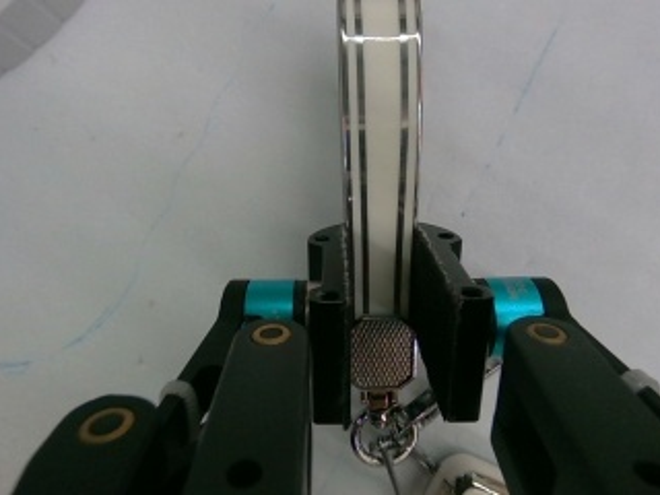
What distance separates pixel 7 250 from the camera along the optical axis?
11.8 cm

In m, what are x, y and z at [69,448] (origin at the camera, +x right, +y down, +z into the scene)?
(-0.030, 0.023, 0.051)

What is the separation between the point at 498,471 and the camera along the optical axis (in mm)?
119

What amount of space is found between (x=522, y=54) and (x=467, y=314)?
0.08 meters

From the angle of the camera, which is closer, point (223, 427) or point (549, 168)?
point (223, 427)

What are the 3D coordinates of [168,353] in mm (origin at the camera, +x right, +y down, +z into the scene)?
(-43, 28, 118)

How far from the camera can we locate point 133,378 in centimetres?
11.8

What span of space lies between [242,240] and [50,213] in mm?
51

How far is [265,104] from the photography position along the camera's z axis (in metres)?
0.12

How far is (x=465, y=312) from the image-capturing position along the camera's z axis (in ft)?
0.24

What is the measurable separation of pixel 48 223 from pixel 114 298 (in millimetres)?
26

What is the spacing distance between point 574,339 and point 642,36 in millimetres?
100

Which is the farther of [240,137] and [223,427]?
[240,137]

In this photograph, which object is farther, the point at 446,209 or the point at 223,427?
the point at 446,209

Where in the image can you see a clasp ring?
(382, 427)

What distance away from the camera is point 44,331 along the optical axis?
118mm

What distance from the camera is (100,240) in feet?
0.39

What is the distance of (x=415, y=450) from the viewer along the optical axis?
109 mm
